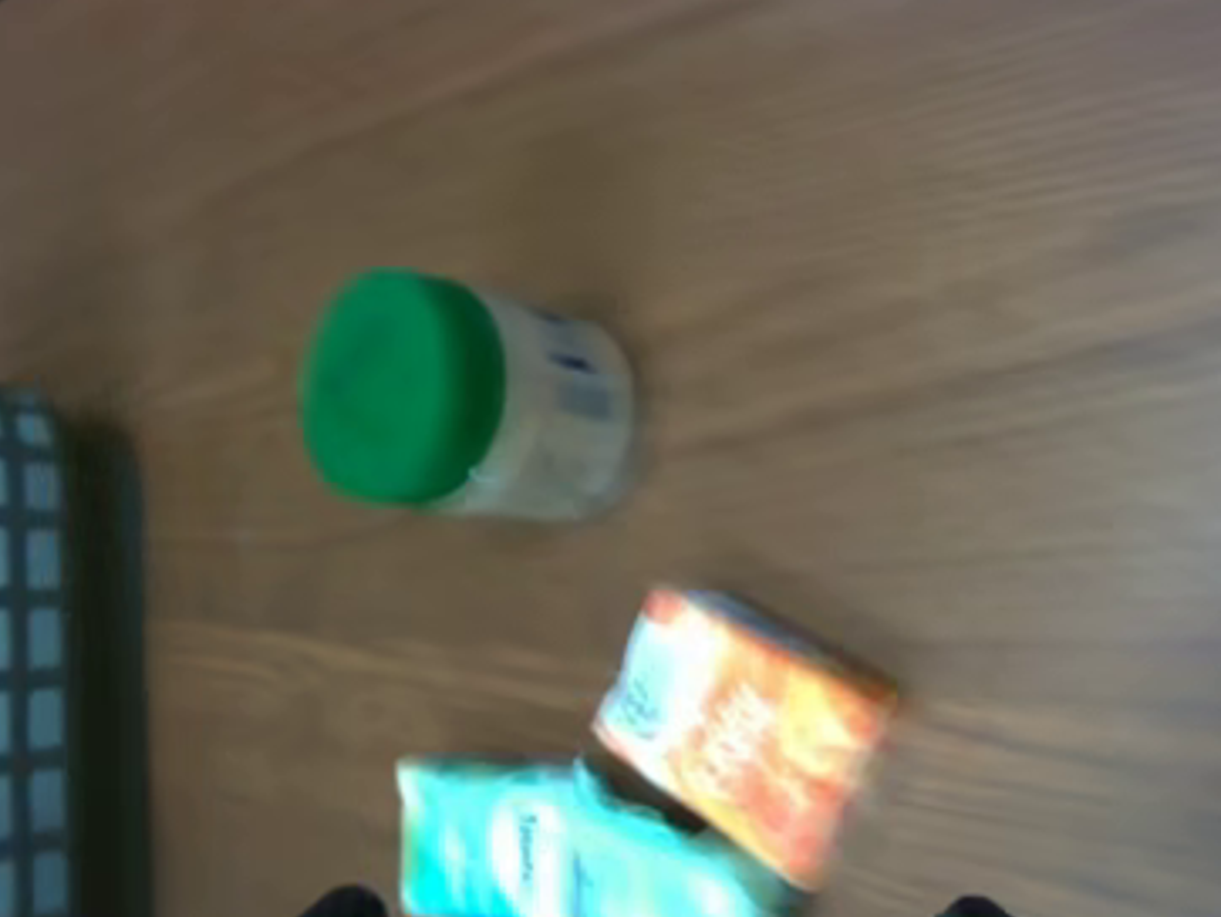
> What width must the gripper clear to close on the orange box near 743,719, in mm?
76
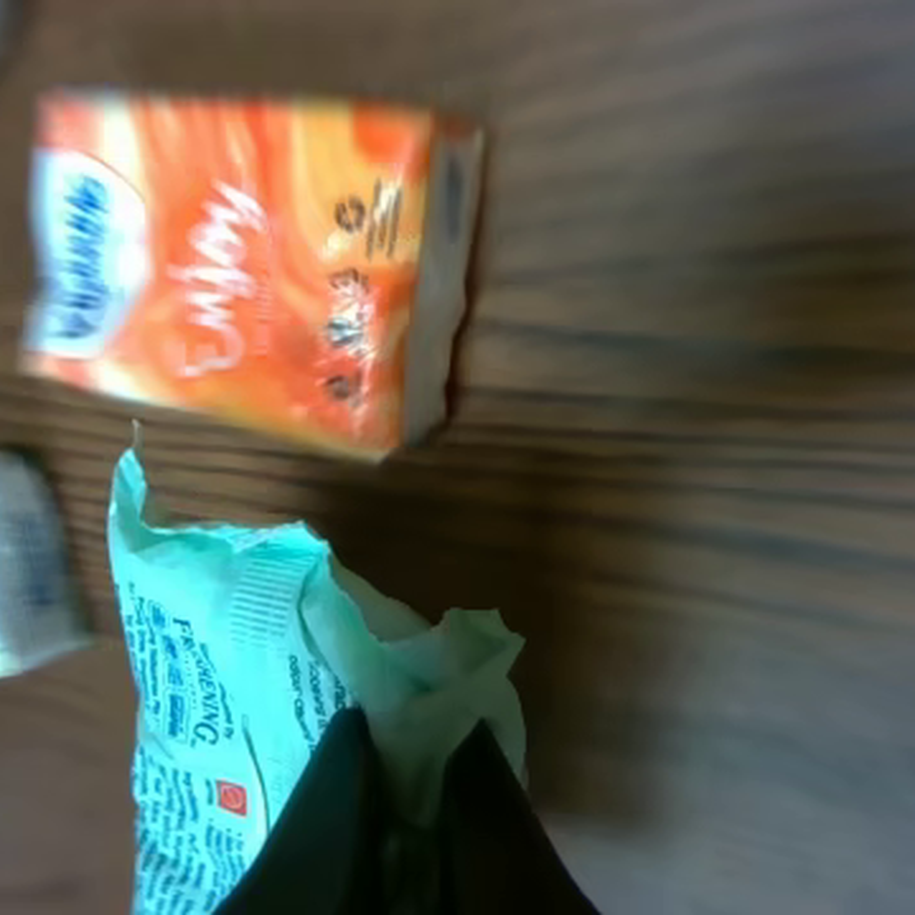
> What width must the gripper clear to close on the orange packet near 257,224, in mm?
49
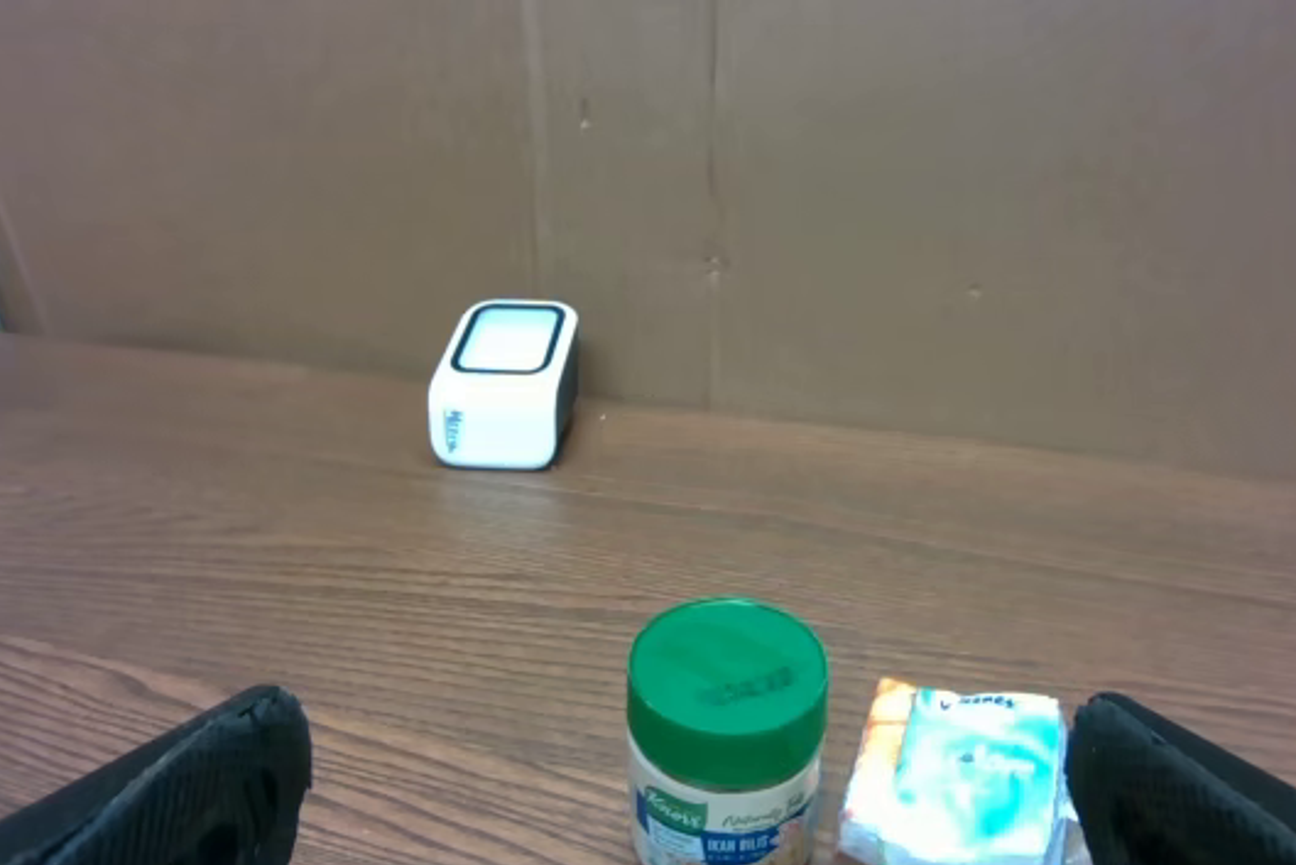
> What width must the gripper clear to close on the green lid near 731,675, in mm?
62
